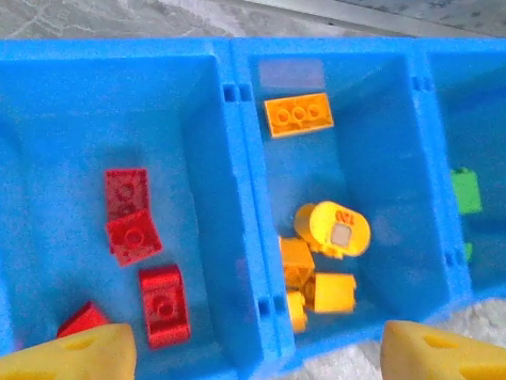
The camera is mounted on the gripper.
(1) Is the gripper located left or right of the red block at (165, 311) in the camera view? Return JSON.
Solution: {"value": "right"}
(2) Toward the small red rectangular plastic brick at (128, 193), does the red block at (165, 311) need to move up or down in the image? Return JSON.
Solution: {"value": "up"}
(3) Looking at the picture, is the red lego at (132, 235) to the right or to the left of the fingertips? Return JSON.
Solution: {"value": "left"}
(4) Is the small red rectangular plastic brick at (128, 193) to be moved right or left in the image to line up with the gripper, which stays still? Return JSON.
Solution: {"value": "right"}
